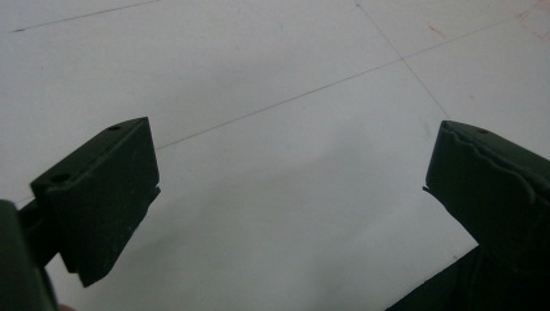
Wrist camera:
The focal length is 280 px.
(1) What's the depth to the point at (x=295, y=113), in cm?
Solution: 15cm
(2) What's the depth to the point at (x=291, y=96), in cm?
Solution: 16cm
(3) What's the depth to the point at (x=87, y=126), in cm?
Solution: 14cm
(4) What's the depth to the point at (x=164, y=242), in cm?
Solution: 12cm
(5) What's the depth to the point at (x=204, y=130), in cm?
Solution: 14cm
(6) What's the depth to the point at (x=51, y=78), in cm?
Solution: 14cm
